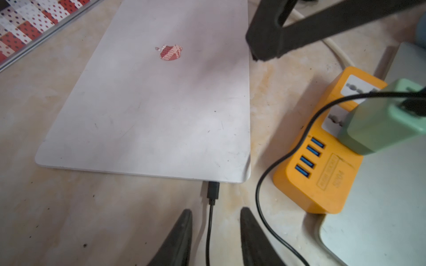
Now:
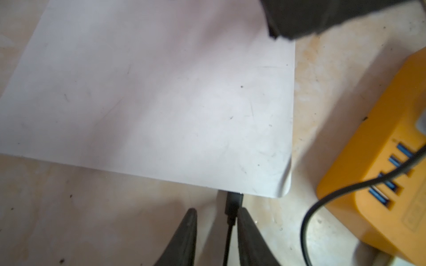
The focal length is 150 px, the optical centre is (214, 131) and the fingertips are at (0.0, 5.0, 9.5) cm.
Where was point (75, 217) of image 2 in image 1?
[96, 211]
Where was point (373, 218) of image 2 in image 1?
[298, 184]
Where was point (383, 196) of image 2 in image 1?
[306, 171]
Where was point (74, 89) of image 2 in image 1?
[101, 120]
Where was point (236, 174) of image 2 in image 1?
[213, 168]
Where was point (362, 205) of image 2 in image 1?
[290, 176]
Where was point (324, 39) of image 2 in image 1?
[271, 78]
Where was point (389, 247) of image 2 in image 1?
[315, 205]
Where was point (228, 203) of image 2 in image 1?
[208, 190]
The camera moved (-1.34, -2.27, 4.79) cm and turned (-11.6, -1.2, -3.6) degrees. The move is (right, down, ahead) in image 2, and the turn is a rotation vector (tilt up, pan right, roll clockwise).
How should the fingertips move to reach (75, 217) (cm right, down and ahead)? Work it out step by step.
In image 1: (96, 211)
Lens distortion: small
Without the rotation = (96, 211) rotated by (11.6, 1.2, 3.6) degrees = (106, 168)
Parallax in y = 168 - 217 = -49 px
Pixels from centre = 168 - 131 = 37 px
Depth = (focal length * move down - pixels from centre * move ahead) / parallax = (150 * (-2.27) - 37 * 4.79) / (-49) = (-340.5 - 177.23) / (-49) = -517.73 / (-49) = 10.6 cm
Right of the camera ≈ -9.9 cm
Down from the camera ≈ 5.7 cm
Offset = (right, down, depth) - fingertips = (-9.9, 5.7, 10.6) - (0.0, 5.0, 9.5) = (-9.9, 0.7, 1.1) cm
Would the fingertips close on that exact spot? no
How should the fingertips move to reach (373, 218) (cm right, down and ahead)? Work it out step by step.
In image 1: (298, 184)
Lens distortion: small
Without the rotation = (298, 184) rotated by (11.6, 1.2, 3.6) degrees = (295, 157)
Parallax in x = 295 - 373 = -78 px
Pixels from centre = 295 - 214 = 81 px
Depth = (focal length * move right - pixels from centre * move ahead) / parallax = (150 * (-1.34) - 81 * 4.79) / (-78) = (-201 - 387.99) / (-78) = -588.99 / (-78) = 7.6 cm
Right of the camera ≈ 8.1 cm
Down from the camera ≈ 4.2 cm
Offset = (right, down, depth) - fingertips = (8.1, 4.2, 7.6) - (0.0, 5.0, 9.5) = (8.1, -0.8, -1.9) cm
Would the fingertips close on that exact spot? no
